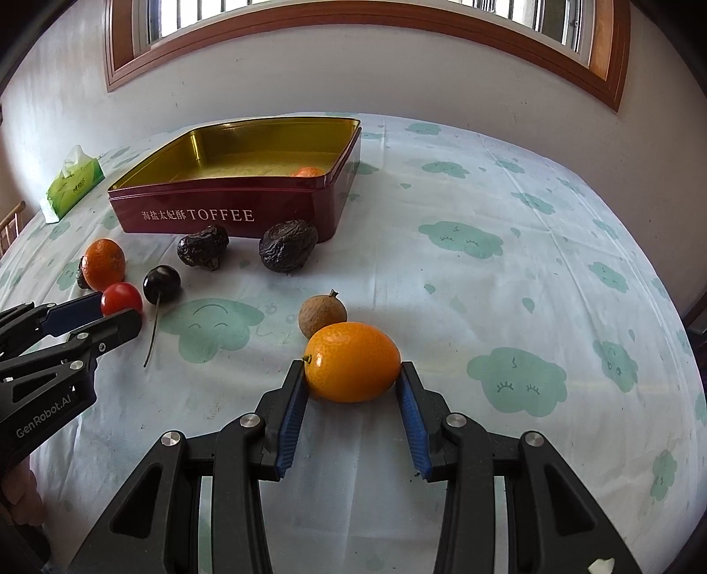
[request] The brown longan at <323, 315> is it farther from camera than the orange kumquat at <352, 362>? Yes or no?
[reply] Yes
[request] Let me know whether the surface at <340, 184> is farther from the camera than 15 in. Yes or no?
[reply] No
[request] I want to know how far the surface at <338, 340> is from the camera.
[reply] The z-distance from the camera to the surface at <338, 340> is 0.106 m.
